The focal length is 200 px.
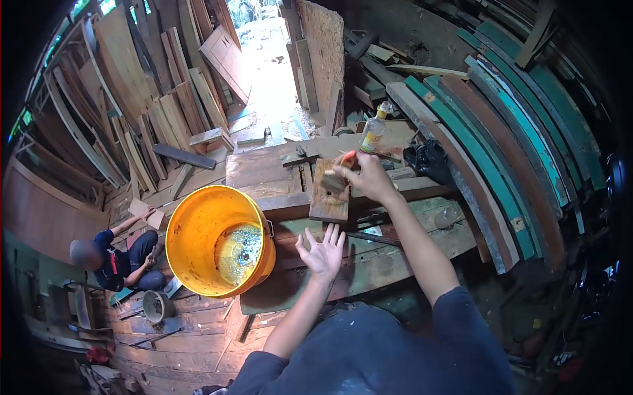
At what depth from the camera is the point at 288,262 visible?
628 millimetres

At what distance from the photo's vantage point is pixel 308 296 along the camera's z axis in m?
0.42

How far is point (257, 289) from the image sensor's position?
590 millimetres

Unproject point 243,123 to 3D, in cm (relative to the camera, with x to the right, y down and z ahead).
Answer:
(-73.4, -82.5, 191.6)

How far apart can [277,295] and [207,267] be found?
238 millimetres

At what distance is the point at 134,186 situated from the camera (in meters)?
1.57

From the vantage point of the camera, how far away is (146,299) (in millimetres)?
1234

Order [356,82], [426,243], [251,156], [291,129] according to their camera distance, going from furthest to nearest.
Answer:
[291,129], [356,82], [251,156], [426,243]

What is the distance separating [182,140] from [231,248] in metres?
1.52

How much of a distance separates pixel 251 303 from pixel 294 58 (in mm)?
1670

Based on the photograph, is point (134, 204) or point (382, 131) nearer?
point (382, 131)

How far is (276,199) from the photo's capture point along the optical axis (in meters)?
0.60

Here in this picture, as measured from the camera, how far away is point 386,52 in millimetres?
1248

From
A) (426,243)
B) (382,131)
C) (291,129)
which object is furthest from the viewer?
(291,129)

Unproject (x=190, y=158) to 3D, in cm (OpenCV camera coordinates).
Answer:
(-119.9, -42.5, 168.8)

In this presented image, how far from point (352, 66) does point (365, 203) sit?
3.972 feet

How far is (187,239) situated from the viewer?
0.48 meters

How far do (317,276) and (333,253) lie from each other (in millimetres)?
76

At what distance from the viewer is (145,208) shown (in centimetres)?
119.5

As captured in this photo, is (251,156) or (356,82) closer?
(251,156)

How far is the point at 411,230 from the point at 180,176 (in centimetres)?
199.8

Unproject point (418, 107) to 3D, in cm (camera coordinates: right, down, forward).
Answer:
(46.8, -42.7, 75.2)

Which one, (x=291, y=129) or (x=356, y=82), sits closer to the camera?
(x=356, y=82)
